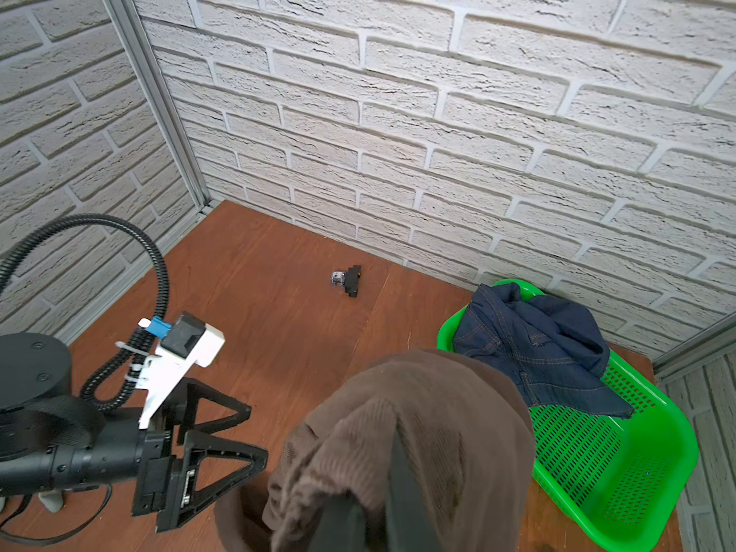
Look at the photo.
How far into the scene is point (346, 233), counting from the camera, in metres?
0.787 m

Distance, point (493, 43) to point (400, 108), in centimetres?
16.2 cm

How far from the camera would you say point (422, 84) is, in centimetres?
47.9 cm

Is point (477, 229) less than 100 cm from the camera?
yep

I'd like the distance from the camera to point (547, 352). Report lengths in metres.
0.502 m

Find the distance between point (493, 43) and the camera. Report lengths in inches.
16.0 in

